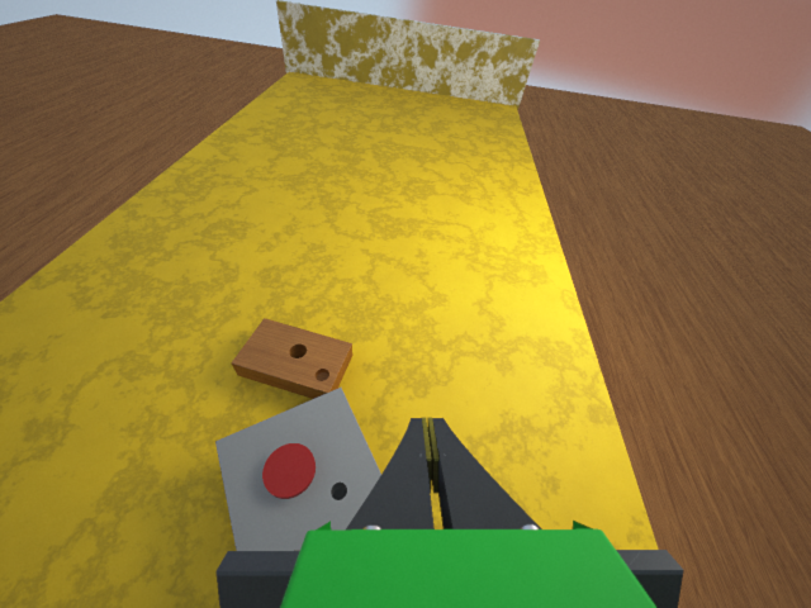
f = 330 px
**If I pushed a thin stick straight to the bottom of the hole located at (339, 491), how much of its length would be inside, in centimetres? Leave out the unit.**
2.5

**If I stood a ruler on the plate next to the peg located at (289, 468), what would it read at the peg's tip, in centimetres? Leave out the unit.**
0.7

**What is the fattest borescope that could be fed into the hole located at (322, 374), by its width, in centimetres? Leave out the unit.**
1.8

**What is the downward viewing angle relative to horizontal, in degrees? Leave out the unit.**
48

